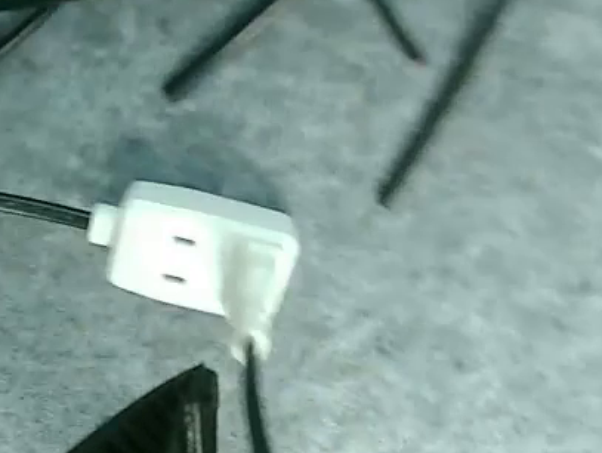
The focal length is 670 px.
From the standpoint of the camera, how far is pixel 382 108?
0.607 ft

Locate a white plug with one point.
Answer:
[261, 280]

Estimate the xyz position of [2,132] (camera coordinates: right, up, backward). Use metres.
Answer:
(-0.083, 0.026, -0.184)

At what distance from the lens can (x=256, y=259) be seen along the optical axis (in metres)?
0.18

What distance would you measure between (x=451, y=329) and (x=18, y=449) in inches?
6.16

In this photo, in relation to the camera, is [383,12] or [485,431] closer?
[383,12]

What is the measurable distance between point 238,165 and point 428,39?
6.1 centimetres

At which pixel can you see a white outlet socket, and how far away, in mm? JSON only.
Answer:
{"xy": [176, 255], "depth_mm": 183}

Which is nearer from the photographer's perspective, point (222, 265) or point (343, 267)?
point (222, 265)

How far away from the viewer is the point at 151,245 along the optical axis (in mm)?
181

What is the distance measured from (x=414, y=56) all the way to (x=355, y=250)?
0.06 m

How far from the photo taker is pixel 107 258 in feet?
0.66

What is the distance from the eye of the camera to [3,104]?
0.18 m

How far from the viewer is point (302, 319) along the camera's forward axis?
0.697 feet

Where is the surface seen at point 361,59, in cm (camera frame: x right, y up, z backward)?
(1.6, 4.4, -17.9)

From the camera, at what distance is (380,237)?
201 mm

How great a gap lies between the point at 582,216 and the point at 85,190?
0.14 m

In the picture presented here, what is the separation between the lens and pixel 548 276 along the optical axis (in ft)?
0.68

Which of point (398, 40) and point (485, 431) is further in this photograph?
point (485, 431)
